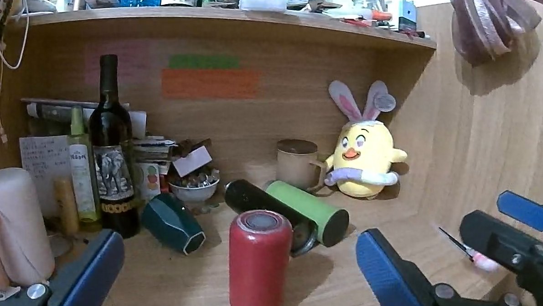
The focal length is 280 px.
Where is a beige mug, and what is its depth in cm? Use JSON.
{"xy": [298, 163], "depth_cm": 58.1}
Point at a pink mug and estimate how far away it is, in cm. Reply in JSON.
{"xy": [13, 227], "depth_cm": 24.6}
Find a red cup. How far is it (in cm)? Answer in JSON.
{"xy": [260, 268], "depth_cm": 24.2}
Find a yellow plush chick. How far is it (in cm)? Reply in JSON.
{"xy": [364, 160], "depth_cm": 56.1}
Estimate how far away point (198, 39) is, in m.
0.56
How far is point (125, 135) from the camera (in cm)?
40.1
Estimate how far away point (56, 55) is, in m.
0.48
